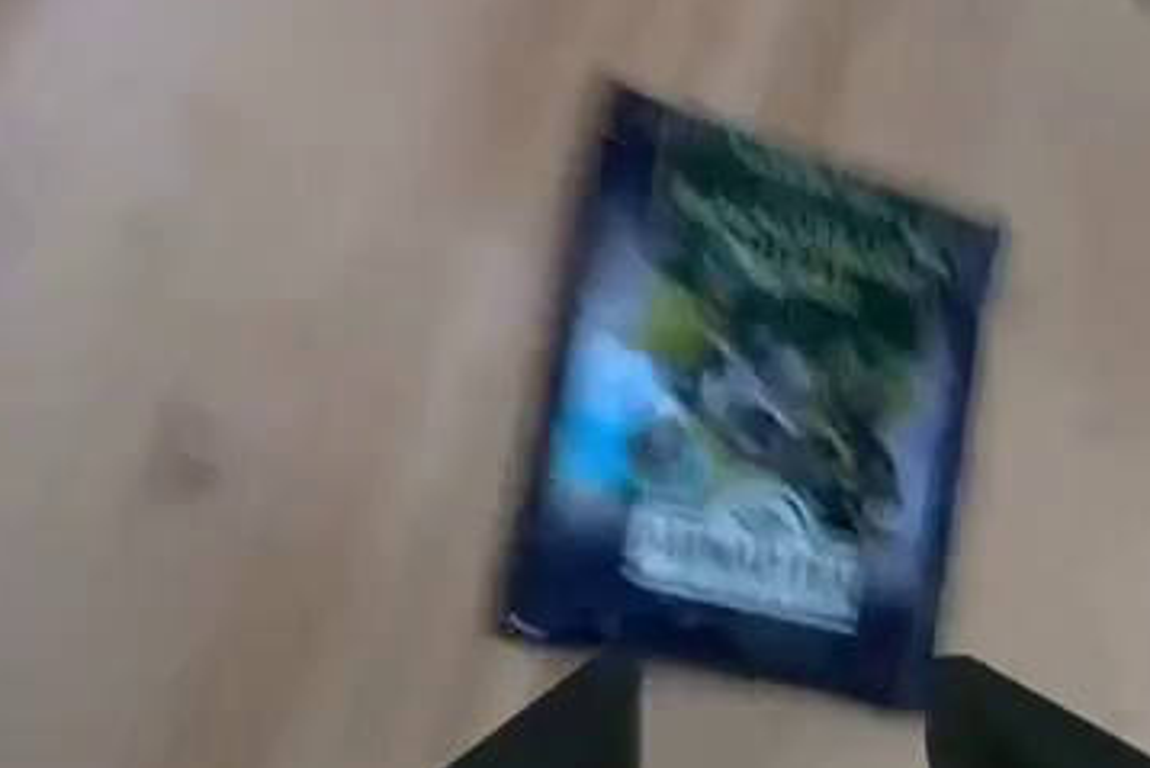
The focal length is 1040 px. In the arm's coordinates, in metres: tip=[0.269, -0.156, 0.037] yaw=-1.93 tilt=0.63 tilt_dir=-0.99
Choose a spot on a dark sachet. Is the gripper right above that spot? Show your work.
Dark sachet: pixel (750, 396)
Where the gripper would land: (675, 702)
Error right in the picture ≈ 0.009 m
Error up in the picture ≈ 0.043 m
Picture right, in the arm's axes = (cos(yaw), sin(yaw)) = (cos(-1.93), sin(-1.93)) = (-0.352, -0.936)
Picture up, in the arm's axes = (-sin(yaw), cos(yaw)) = (0.936, -0.352)
Move = error right × picture right + error up × picture up = 0.009 × (-0.352, -0.936) + 0.043 × (0.936, -0.352) = (0.037, -0.024) m
New position = tip + move = (0.269, -0.156) + (0.037, -0.024) = (0.306, -0.180) m
Distance to move = √(0.037² + (-0.024)²) = 0.044 m
Lined up (within 0.02 m)? 0.044 ≥ 0.02, so no
